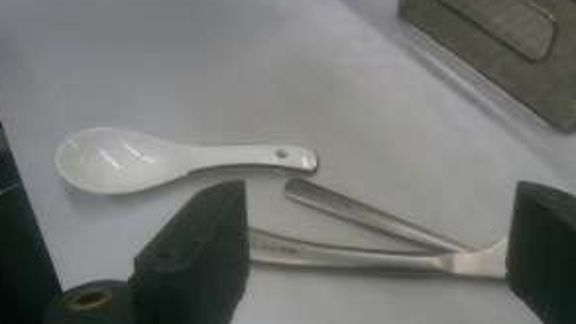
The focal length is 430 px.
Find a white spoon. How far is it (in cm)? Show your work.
Position in the image: (113, 162)
Opposite edges: (56, 161), (315, 161)
Apparent span = 315 − 56 = 259 px
Actual span ≈ 13.3 cm
Distance from the camera = focal length × actual span ÷ apparent span = 430 × 13.3 ÷ 259 = 22.1 cm
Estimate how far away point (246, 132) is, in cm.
25.5
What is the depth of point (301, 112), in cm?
26.2
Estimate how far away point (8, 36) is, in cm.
30.4
